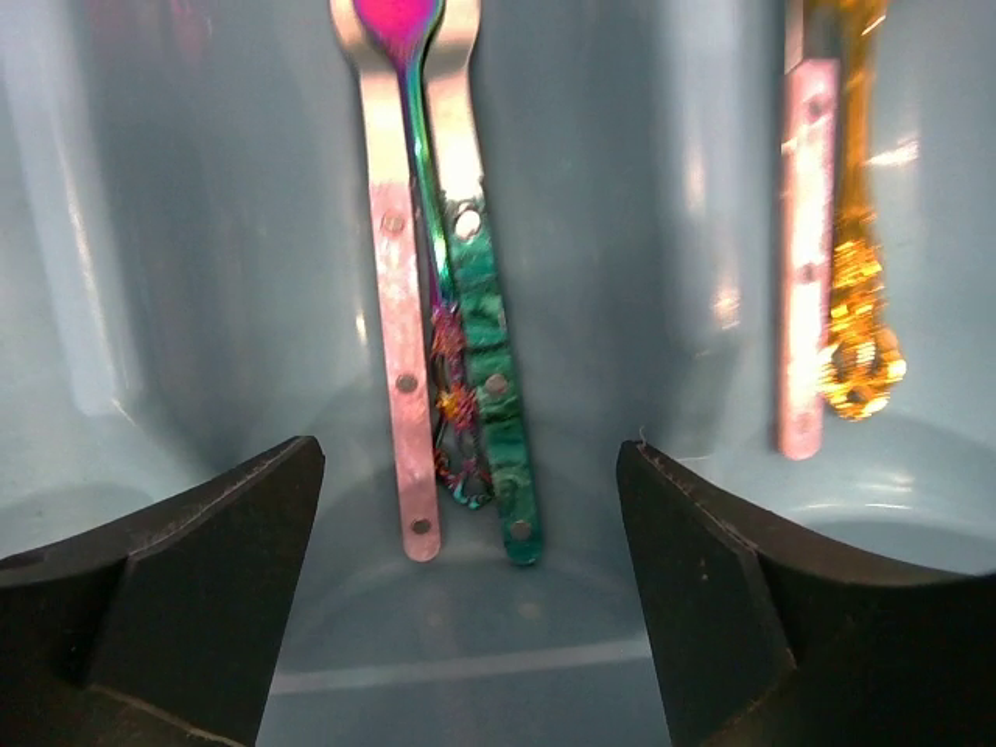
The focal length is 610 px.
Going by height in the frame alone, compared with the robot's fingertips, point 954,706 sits lower.
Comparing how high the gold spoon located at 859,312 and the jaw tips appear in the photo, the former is higher.
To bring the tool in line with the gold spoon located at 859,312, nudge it right.
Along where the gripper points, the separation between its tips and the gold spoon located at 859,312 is 47 mm.
